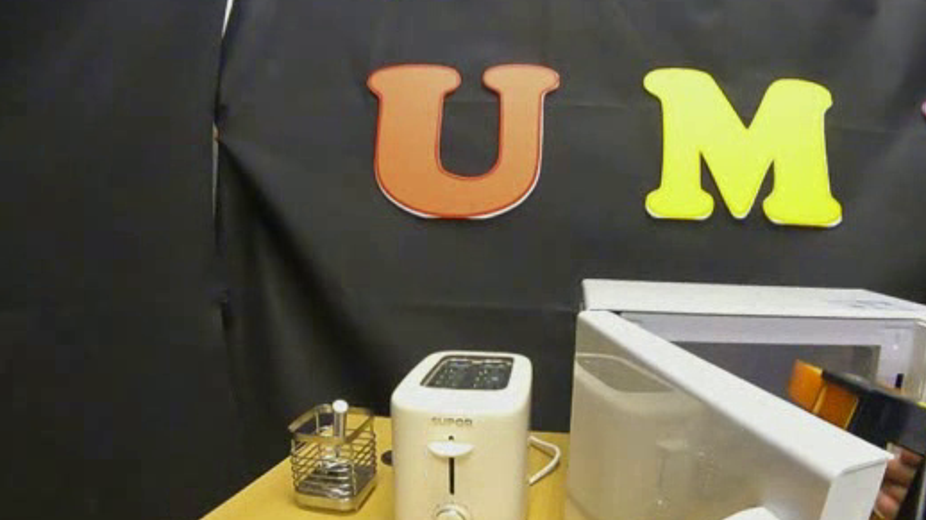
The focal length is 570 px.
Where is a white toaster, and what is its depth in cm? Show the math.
Pixel: (462, 397)
Edges: (392, 446), (526, 446)
Span in pixels = 526 - 392 = 134 px
True span ≈ 11.6 cm
Depth = focal length * true span / span in pixels = 570 * 11.6 / 134 = 49.3 cm
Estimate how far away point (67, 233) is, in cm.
66.4
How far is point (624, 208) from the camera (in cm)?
88.9
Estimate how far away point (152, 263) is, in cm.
82.7
